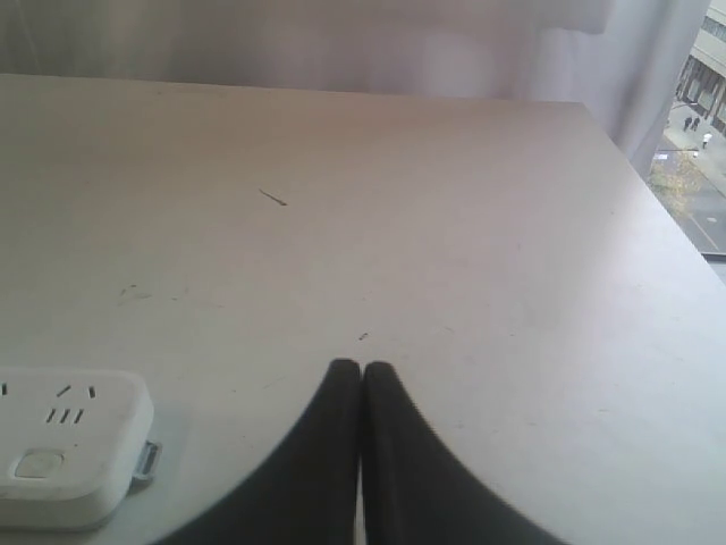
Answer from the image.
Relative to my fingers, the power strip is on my left.
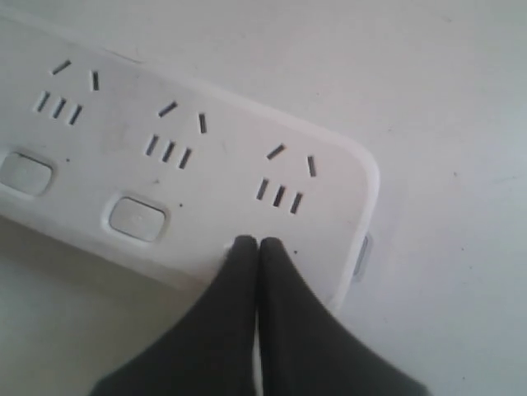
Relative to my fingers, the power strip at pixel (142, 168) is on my left.
